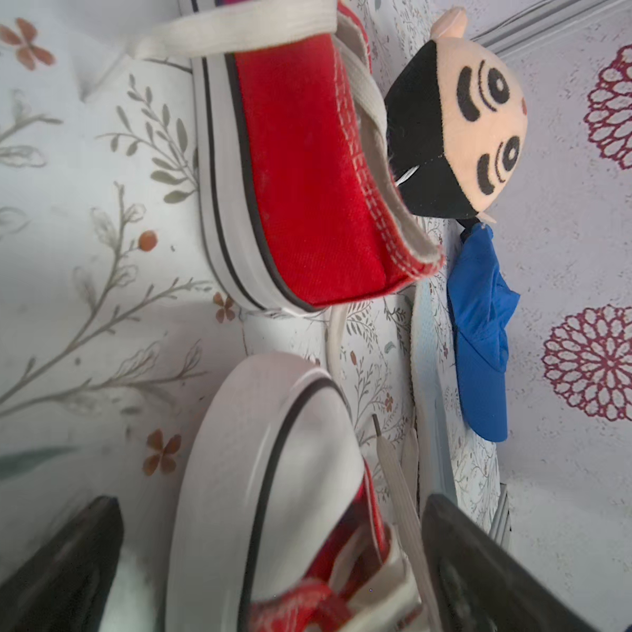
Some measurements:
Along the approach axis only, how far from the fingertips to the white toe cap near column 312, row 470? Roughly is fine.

That'd be 0.01 meters.

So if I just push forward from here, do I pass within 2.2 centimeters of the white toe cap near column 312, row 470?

yes

